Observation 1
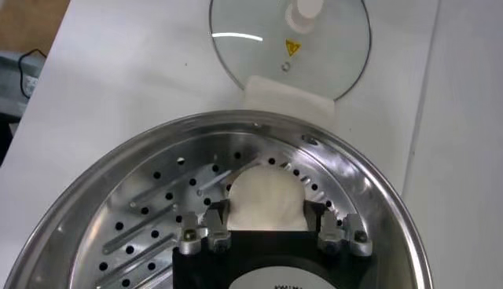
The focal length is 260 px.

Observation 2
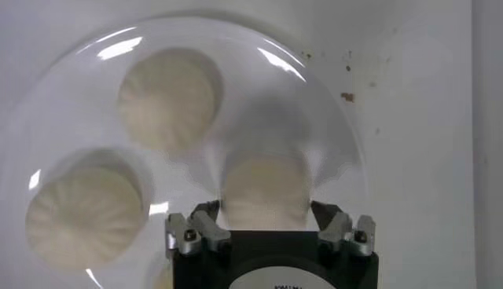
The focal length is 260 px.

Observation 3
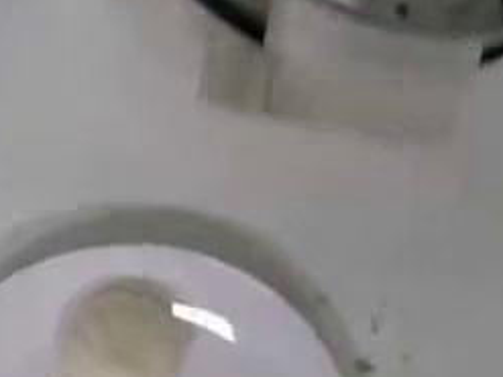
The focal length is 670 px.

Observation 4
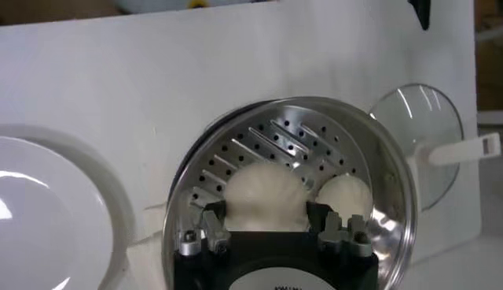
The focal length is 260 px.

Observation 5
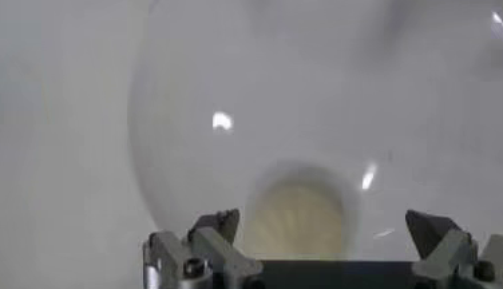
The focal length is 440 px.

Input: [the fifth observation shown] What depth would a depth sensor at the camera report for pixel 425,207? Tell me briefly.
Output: Close to 14.0 inches.
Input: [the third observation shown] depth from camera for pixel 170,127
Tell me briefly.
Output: Roughly 17.6 inches from the viewpoint.
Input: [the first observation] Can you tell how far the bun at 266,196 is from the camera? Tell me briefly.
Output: Looks like 9.0 inches.
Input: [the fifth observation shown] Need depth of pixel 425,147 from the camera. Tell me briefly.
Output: About 13.5 inches from the camera.
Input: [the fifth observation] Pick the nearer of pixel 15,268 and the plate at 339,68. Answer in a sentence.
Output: It looks like the plate at 339,68 is nearer.
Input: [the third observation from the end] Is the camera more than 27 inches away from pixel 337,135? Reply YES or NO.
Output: NO
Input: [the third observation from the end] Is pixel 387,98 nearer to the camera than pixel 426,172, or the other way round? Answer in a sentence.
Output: The closer one is pixel 387,98.
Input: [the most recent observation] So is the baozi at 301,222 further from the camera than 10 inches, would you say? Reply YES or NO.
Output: YES
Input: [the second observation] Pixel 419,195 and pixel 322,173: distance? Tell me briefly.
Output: Approximately 4.6 inches.
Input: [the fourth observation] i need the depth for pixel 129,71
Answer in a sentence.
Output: Its depth is about 16.3 inches.
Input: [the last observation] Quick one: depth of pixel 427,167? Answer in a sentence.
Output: The depth is 13.7 inches.
